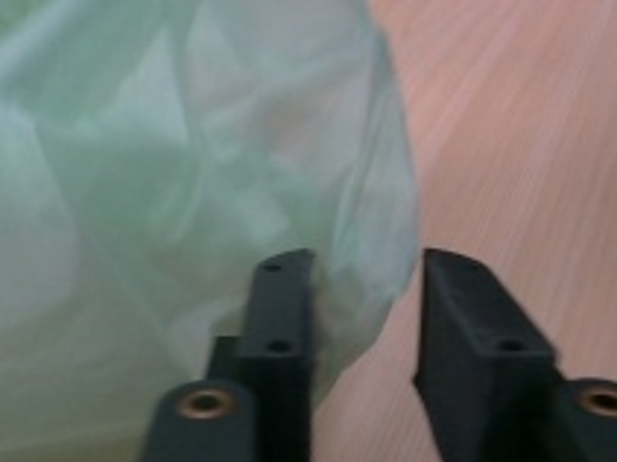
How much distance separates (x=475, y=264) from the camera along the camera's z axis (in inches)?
4.01

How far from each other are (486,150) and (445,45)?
0.383ft

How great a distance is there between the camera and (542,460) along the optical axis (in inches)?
2.79

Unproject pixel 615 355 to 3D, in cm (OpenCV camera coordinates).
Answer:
(11.9, 4.8, 24.2)

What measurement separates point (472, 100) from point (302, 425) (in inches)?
12.86

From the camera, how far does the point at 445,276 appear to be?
9.6 centimetres

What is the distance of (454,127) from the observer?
354 millimetres

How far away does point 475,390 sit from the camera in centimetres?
7.7

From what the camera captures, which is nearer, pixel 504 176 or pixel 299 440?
pixel 299 440

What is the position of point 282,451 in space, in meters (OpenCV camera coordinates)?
(-0.003, 0.027, 0.076)

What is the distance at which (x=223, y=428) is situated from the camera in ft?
0.210

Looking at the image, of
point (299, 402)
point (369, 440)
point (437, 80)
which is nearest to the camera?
point (299, 402)

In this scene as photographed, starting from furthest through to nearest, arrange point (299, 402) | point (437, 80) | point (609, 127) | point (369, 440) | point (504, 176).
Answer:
point (437, 80) → point (609, 127) → point (504, 176) → point (369, 440) → point (299, 402)

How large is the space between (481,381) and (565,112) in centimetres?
32.5

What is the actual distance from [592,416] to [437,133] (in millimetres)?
295

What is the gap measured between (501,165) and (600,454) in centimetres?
28.3

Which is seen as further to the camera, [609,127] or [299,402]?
[609,127]

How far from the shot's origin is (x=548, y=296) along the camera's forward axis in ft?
0.863

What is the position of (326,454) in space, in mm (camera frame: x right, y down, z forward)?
(6, 77, 214)

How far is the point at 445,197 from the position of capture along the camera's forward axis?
309 mm

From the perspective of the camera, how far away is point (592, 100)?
37.2 centimetres

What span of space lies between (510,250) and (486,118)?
10.6cm

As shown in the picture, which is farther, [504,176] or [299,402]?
[504,176]
